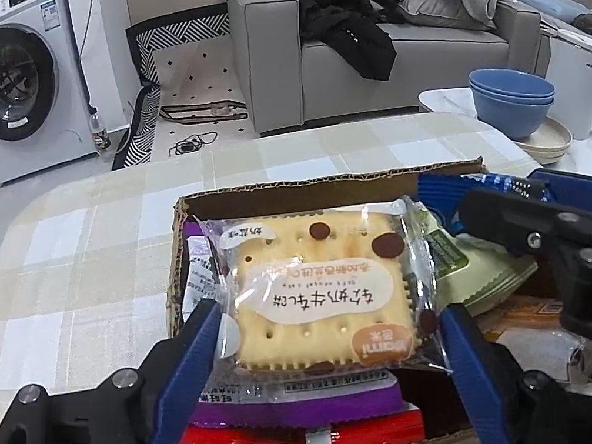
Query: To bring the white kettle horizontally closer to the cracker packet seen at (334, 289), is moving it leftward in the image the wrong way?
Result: no
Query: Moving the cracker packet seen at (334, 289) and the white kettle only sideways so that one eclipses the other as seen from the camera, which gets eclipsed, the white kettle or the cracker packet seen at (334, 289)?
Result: the white kettle
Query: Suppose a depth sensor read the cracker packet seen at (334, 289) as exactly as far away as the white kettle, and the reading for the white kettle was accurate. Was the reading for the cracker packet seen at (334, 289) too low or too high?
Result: too high
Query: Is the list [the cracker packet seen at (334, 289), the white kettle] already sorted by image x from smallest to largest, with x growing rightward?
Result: yes
